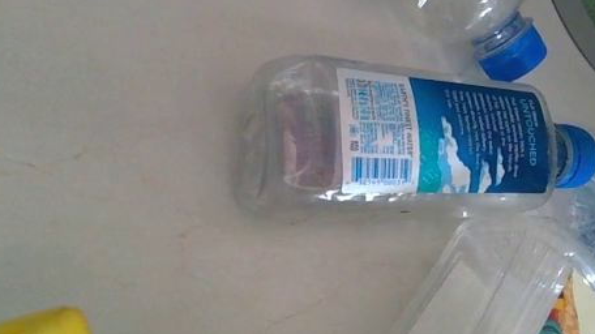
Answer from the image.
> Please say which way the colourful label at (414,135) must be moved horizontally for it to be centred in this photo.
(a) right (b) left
b
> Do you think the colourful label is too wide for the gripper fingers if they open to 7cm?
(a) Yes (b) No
b
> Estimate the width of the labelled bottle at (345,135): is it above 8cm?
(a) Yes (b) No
b
